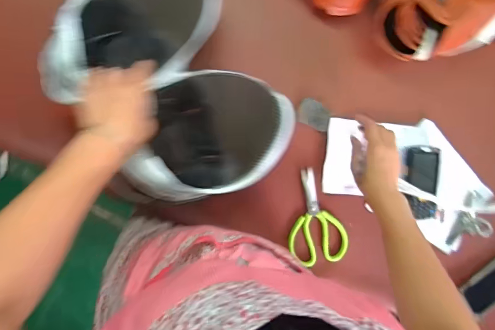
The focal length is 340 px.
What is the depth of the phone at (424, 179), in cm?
67.9
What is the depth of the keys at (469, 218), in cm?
70.2
